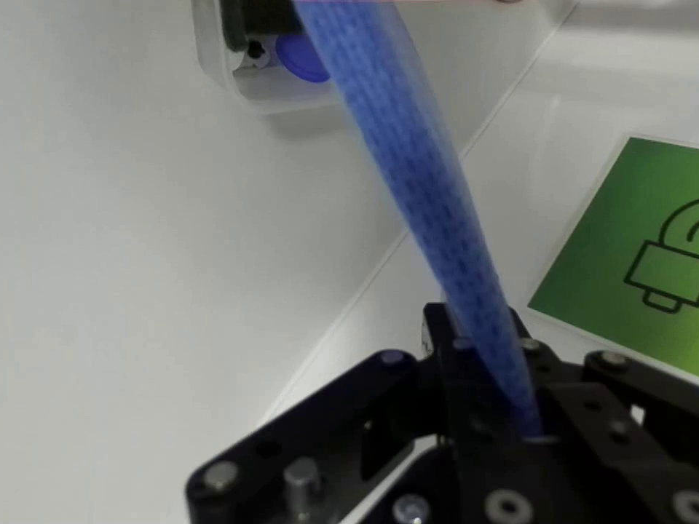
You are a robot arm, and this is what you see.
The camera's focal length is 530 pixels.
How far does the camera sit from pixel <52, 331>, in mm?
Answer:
304 millimetres
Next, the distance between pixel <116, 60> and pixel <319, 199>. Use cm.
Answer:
17.8 centimetres
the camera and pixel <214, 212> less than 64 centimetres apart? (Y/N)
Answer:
Y
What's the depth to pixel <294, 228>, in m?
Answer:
0.412 metres
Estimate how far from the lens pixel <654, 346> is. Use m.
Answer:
0.371 metres
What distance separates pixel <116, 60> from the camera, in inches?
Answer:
11.1 inches
